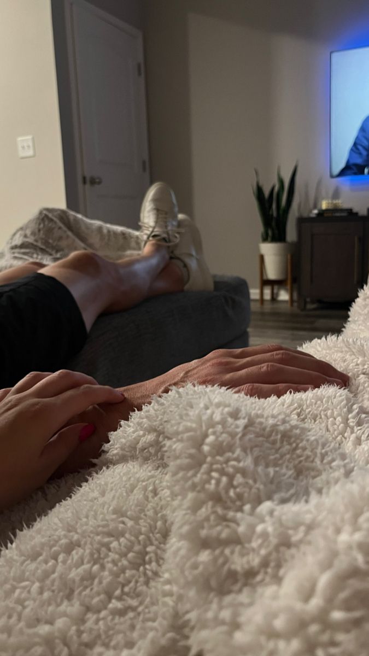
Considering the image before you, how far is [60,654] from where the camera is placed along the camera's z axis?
27cm

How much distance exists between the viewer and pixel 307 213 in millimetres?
4078

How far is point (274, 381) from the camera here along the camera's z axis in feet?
1.73

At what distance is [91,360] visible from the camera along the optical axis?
113 cm

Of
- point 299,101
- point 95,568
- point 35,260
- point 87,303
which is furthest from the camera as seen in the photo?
point 299,101

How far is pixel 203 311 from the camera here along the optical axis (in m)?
1.58

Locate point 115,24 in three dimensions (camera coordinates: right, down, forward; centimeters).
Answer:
(-52, -230, 388)

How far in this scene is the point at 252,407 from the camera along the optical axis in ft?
1.24

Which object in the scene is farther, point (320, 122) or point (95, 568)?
point (320, 122)

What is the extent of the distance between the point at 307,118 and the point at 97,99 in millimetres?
1589

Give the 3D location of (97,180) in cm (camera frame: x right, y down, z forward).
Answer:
(-64, -108, 375)

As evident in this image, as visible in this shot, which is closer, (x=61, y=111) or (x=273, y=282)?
(x=61, y=111)

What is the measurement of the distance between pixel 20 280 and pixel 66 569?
0.85 metres

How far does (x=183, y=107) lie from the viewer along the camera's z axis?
4270 mm

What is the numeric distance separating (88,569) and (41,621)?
0.04m

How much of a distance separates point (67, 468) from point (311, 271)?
3.43 m

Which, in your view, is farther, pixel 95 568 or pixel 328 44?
pixel 328 44

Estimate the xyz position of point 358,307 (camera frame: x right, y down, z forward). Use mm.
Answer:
(304, -36, 896)

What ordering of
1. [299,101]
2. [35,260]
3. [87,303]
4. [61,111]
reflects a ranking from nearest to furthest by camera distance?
[87,303] < [35,260] < [61,111] < [299,101]

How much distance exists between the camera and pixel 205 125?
4.21 meters

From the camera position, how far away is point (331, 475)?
12.3 inches

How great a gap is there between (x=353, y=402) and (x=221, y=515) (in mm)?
224

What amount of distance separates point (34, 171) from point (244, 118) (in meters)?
1.75
